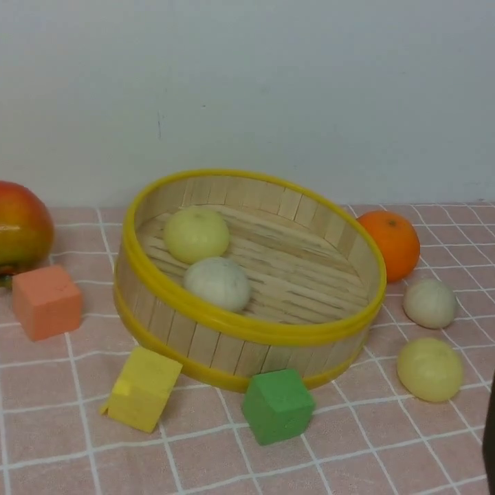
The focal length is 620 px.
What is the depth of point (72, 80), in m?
0.508
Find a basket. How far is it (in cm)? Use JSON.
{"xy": [304, 251], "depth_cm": 58.8}
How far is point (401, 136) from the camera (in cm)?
70.4
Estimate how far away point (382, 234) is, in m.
0.598
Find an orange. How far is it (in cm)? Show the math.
Pixel: (387, 225)
Edges: (379, 210), (410, 273)
Span in pixels = sqrt((410 - 379)^2 + (273 - 210)^2) = 70 px
Physical span: about 7.1 cm
Depth = focal length * physical span / span in pixels = 620 * 7.1 / 70 = 62.9 cm
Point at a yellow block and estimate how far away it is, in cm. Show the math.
Pixel: (133, 406)
Edges: (125, 424), (157, 353)
Span in pixels = sqrt((157 - 125)^2 + (424 - 353)^2) = 78 px
Physical span: about 4.9 cm
Depth = focal length * physical span / span in pixels = 620 * 4.9 / 78 = 38.9 cm
